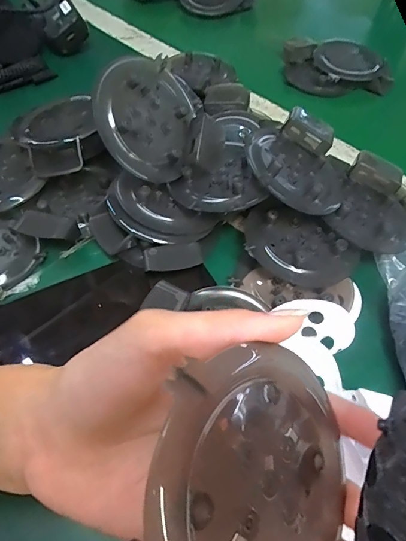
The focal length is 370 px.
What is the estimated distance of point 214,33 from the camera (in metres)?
0.57

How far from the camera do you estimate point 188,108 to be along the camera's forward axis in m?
0.28

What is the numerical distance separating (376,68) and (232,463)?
0.50m

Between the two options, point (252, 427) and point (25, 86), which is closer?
point (252, 427)

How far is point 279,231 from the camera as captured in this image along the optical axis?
0.29 meters

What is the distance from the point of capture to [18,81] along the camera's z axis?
1.362ft

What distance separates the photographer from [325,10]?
711 millimetres

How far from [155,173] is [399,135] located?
62.9 centimetres

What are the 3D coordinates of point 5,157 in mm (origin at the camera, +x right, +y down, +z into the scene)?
(-175, -100, 328)

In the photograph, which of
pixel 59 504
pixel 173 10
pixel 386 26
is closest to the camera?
pixel 59 504

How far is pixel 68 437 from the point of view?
13.7cm

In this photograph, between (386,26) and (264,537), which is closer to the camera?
(264,537)

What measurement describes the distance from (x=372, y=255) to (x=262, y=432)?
0.23 meters

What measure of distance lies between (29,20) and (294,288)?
1.409 ft

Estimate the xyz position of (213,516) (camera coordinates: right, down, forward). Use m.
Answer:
(0.003, 0.071, 0.107)

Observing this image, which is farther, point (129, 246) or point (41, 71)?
point (41, 71)

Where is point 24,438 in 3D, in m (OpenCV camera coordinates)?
(-0.069, 0.065, 0.144)

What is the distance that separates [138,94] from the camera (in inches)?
10.53

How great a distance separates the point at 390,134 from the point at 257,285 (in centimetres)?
60.4

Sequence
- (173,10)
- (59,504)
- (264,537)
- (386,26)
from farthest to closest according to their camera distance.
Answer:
1. (386,26)
2. (173,10)
3. (59,504)
4. (264,537)

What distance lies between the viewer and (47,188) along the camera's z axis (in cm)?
31.9

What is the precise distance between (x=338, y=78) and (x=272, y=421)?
444 millimetres

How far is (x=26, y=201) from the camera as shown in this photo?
30.6cm
